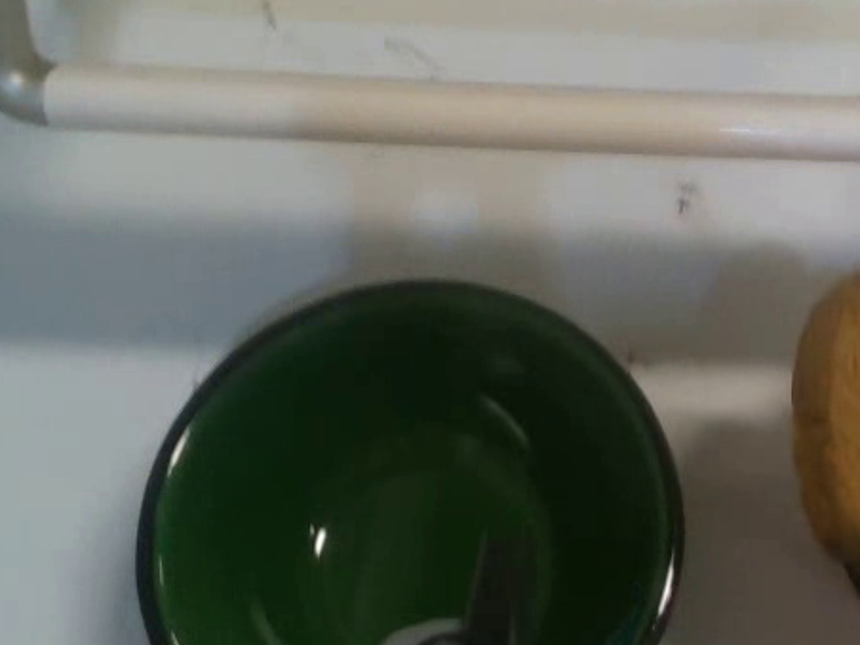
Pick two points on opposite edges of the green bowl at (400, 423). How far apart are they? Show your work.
Actual span ≈ 15.7 cm
Edges: (138, 529), (671, 467)
Span in pixels = √((671 - 138)² + (529 - 467)²) = 537 px
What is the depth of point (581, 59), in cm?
47.7
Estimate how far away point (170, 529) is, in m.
0.34
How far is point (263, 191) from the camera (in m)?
0.44
